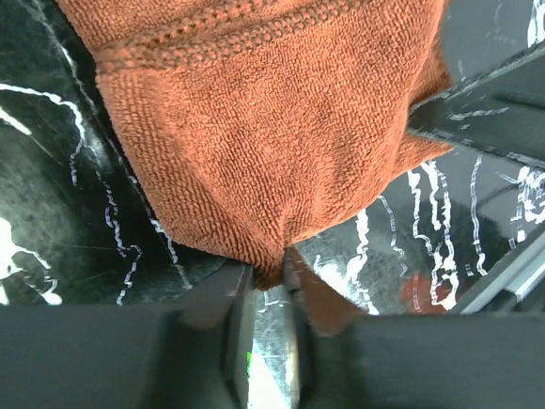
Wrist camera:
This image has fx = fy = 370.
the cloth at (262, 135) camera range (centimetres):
12.7
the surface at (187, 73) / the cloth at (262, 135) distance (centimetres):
3.2
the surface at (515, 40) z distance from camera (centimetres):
21.6
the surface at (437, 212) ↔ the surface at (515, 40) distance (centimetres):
11.3
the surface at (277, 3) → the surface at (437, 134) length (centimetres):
8.8
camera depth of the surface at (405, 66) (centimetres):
14.0
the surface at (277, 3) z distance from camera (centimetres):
12.2
